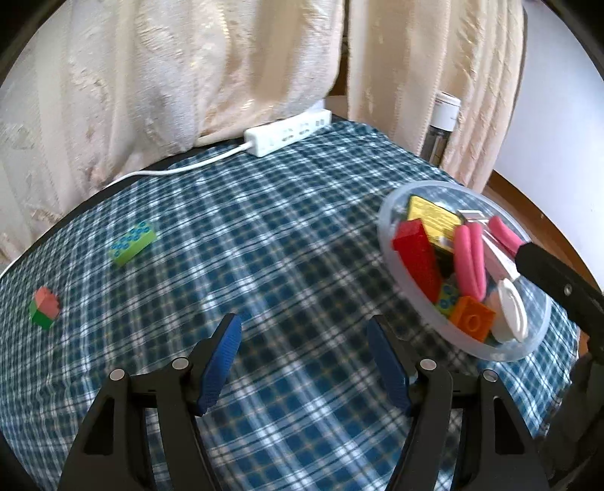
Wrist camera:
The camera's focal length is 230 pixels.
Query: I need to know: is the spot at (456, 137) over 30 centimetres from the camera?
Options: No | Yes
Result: Yes
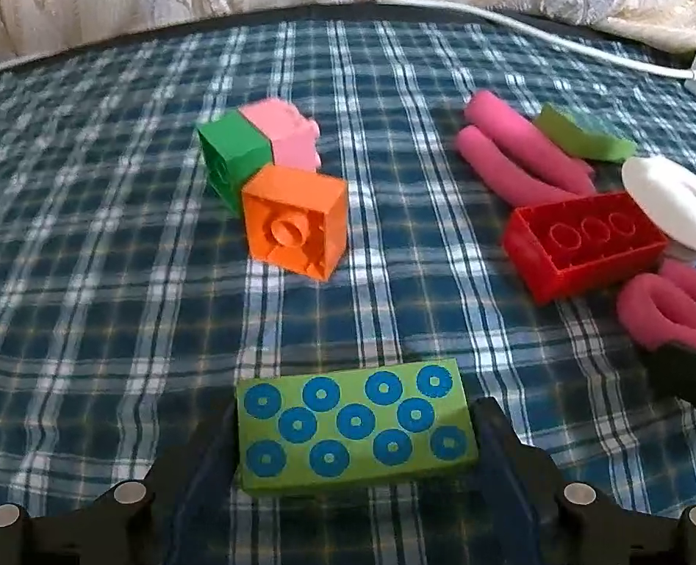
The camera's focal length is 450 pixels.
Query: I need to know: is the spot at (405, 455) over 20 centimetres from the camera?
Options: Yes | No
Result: No
